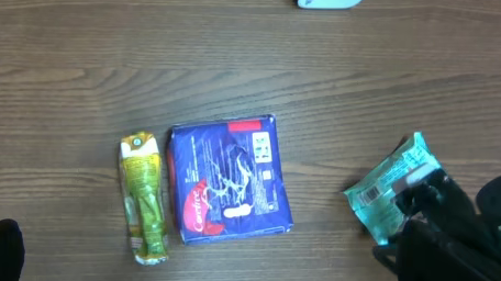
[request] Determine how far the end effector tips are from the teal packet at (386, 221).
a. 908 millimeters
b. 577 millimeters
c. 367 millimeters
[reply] c
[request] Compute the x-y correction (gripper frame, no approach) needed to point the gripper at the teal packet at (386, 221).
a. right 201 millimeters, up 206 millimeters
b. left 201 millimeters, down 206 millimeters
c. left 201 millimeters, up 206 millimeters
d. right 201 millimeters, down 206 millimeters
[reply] d
